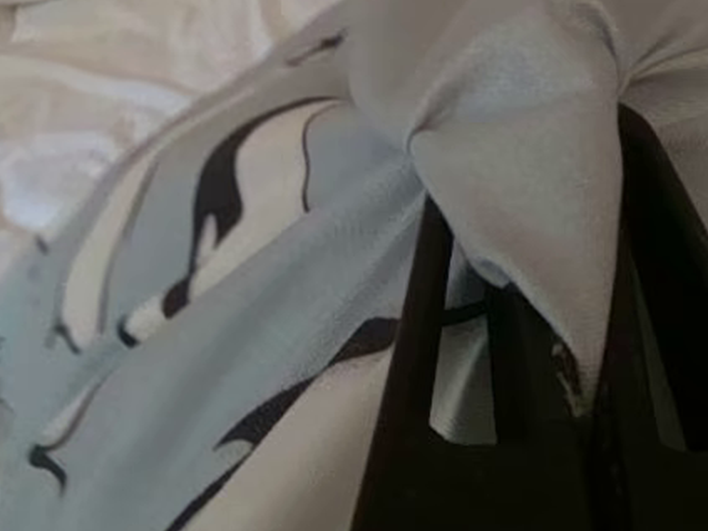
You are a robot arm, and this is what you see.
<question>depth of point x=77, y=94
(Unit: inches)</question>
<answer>~35.6 in</answer>
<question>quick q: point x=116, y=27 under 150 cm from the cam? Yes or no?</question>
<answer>yes</answer>
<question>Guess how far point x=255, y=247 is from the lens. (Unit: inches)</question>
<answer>~6.4 in</answer>
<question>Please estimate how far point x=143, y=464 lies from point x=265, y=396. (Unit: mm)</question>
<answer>~28 mm</answer>
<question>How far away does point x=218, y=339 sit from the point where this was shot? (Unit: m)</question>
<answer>~0.155 m</answer>
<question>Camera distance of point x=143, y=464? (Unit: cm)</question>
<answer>~16.3 cm</answer>
